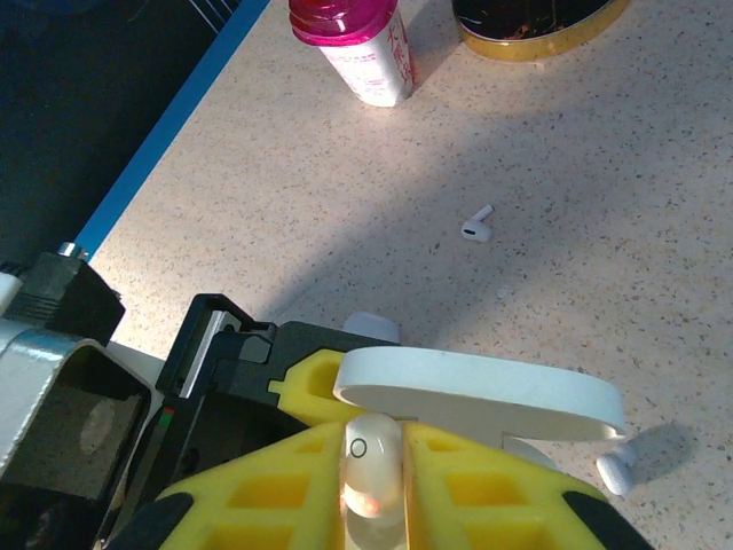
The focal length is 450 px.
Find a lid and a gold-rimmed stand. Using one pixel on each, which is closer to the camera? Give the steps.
Lid: pixel (482, 394), depth ≈ 7.9 cm
Gold-rimmed stand: pixel (540, 22), depth ≈ 37.0 cm
Comparison: 7.9 < 37.0
Closer to the camera: lid
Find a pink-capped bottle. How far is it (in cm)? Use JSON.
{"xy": [354, 41], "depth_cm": 34.6}
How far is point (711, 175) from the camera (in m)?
0.29
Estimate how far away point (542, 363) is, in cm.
29.0
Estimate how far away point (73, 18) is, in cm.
50.0
